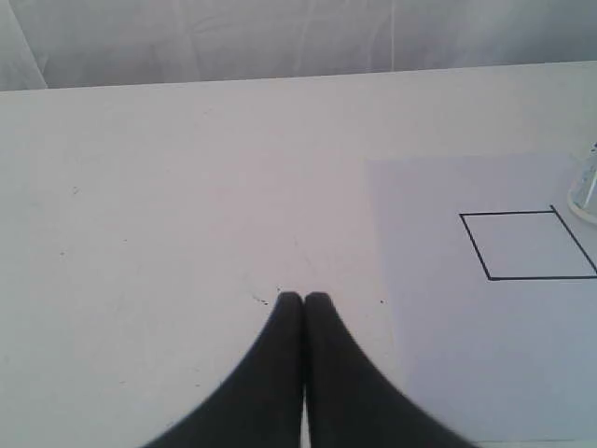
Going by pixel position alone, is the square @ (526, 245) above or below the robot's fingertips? Above.
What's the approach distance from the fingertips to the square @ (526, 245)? 9.0 in.
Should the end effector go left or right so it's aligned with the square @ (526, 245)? Right.
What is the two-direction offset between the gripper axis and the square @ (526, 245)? 7.0 in right, 3.4 in down.
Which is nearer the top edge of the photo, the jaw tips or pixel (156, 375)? The jaw tips.
